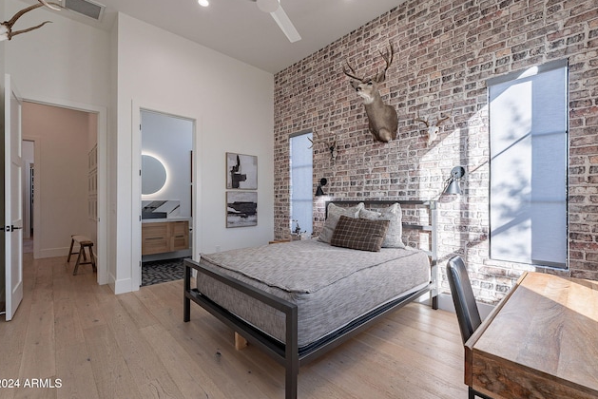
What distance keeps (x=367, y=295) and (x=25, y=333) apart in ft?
9.76

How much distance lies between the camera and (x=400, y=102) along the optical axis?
11.4ft

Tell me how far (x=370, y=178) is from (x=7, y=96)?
156 inches

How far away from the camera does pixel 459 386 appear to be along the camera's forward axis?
180cm

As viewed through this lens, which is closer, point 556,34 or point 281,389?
point 281,389

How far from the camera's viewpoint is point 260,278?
2.00 m

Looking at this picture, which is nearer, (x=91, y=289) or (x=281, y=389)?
(x=281, y=389)

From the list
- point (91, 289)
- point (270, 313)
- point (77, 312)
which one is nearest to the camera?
point (270, 313)

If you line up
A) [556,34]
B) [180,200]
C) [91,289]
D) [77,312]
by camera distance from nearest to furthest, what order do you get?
1. [556,34]
2. [77,312]
3. [91,289]
4. [180,200]

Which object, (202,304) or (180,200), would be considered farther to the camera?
(180,200)

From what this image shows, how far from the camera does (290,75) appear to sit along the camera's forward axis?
16.5 feet

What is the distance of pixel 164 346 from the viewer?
227 centimetres

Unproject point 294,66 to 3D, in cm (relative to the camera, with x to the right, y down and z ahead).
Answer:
(-8, -235, 496)

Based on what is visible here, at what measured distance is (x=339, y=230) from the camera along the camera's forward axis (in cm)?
328

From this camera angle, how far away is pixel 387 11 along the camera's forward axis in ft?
11.8

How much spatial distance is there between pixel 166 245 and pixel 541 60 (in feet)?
18.7

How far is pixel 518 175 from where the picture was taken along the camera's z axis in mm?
2620

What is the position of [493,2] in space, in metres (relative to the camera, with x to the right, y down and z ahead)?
(1.89, -1.92, 2.73)

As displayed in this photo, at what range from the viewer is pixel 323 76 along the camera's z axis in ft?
14.5

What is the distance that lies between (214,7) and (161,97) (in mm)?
1382

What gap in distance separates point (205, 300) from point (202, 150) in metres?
2.62

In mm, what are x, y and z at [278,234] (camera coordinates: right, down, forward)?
(-394, 653, 5273)

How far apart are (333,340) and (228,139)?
3.75m
